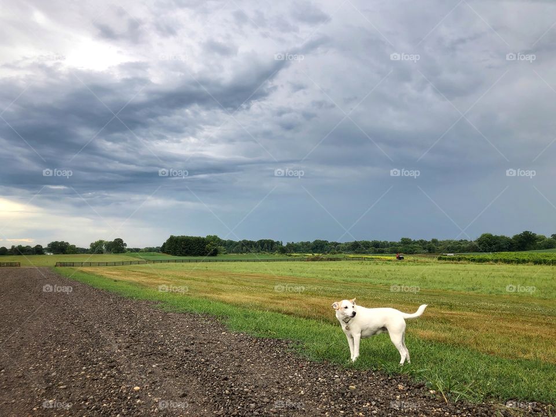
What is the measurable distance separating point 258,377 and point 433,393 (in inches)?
148

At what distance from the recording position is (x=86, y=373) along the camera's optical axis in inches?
364

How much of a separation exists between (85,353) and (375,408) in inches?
320

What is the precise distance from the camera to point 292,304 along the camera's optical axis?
2119 centimetres

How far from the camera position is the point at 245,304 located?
20906mm

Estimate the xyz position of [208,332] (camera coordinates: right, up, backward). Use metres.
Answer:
(-2.43, -4.35, -13.67)

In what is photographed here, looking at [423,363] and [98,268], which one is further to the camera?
[98,268]

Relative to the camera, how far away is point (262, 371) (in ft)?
30.7

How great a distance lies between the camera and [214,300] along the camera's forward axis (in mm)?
22359

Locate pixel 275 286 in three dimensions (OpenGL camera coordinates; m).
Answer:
(-0.17, -6.59, -32.66)

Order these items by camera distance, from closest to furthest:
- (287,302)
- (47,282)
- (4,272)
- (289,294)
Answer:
(287,302), (289,294), (47,282), (4,272)

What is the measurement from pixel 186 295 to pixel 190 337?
1250 centimetres

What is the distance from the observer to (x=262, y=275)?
49.2 m

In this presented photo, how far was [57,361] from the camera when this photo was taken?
406 inches

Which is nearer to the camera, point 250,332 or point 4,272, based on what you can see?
point 250,332

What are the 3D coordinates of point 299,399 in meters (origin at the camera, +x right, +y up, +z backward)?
(0.43, -3.81, -7.74)

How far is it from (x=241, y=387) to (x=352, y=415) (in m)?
2.50

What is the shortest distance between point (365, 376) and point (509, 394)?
286 centimetres

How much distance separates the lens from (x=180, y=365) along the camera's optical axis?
388 inches

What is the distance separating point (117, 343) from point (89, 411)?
508cm

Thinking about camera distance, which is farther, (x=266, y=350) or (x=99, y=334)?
(x=99, y=334)

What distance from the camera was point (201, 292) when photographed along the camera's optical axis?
88.9ft

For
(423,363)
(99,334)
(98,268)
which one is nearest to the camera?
(423,363)
